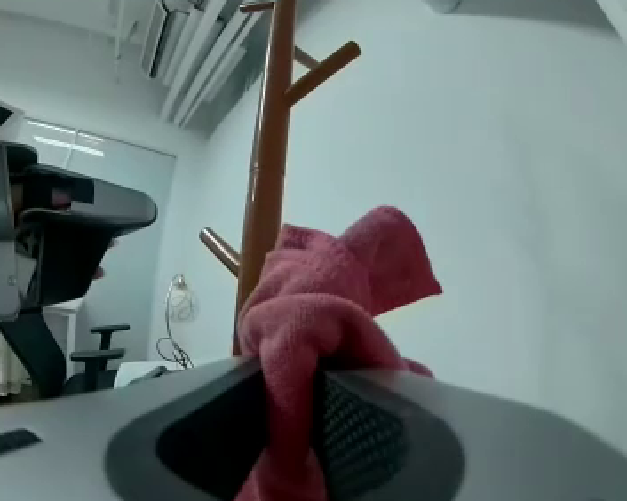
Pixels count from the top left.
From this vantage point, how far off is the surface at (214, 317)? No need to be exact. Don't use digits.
One hundred fifty-one centimetres.
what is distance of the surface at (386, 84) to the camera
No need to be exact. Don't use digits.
Eighty-one centimetres.
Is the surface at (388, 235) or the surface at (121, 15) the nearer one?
The surface at (388, 235).
